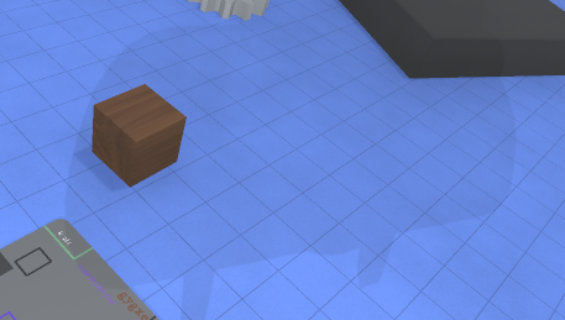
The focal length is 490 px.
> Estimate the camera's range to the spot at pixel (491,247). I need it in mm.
About 199 millimetres from the camera.
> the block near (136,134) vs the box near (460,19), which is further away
The box, it's more distant.
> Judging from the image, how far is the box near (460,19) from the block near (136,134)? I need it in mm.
That's roughly 203 millimetres.
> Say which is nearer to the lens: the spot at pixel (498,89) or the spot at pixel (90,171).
That would be the spot at pixel (90,171).
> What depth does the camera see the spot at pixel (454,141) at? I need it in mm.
Close to 245 millimetres.
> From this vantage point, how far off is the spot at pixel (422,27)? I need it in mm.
Roughly 268 millimetres.
